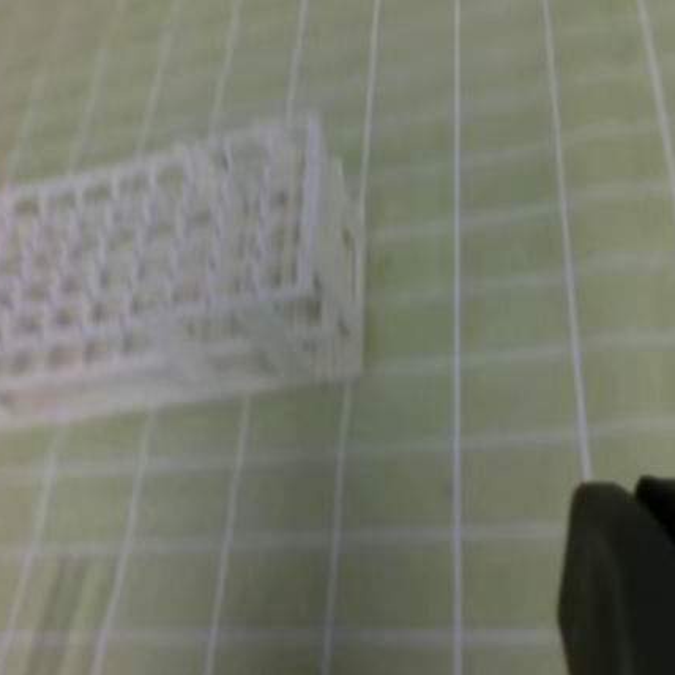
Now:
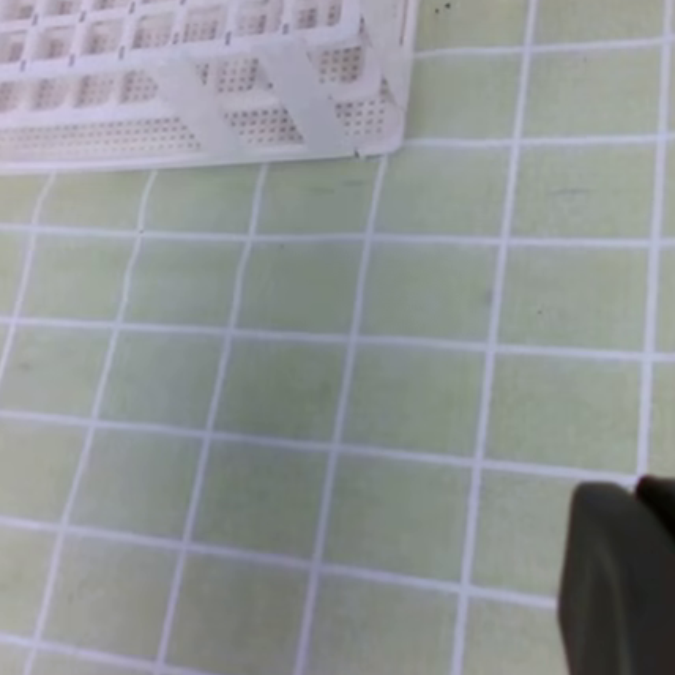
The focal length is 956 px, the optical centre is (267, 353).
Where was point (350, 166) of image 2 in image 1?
[320, 391]
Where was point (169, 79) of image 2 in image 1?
[164, 331]
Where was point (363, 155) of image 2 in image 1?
[330, 381]
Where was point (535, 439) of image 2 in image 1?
[504, 610]
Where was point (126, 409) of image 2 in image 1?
[138, 622]
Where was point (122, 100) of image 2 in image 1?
[123, 356]
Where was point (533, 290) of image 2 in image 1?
[486, 481]
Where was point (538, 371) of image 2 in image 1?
[499, 550]
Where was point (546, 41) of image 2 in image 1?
[471, 282]
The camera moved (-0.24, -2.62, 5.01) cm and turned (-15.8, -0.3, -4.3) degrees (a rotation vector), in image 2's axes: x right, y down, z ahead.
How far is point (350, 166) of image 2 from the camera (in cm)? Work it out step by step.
Same point in image 1: (320, 391)
Lens distortion: small
With the camera's turn undone = (320, 391) rotated by (15.8, 0.3, 4.3) degrees = (334, 128)
Shift in y = 128 - 166 = -38 px
Pixels from centre = 128 - 353 = -225 px
Depth = (focal length * move down - pixels from centre * move ahead) / shift = (956 * (-2.62) - (-225) * 5.01) / (-38) = (-2504.72 - (-1127.25)) / (-38) = -1377.47 / (-38) = 36.2 cm
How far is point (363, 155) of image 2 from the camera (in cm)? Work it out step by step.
Same point in image 1: (330, 381)
Lens distortion: small
With the camera's turn undone = (330, 381) rotated by (15.8, 0.3, 4.3) degrees = (345, 118)
Shift in y = 118 - 155 = -37 px
Pixels from centre = 118 - 353 = -235 px
Depth = (focal length * move down - pixels from centre * move ahead) / shift = (956 * (-2.62) - (-235) * 5.01) / (-37) = (-2504.72 - (-1177.35)) / (-37) = -1327.37 / (-37) = 35.9 cm
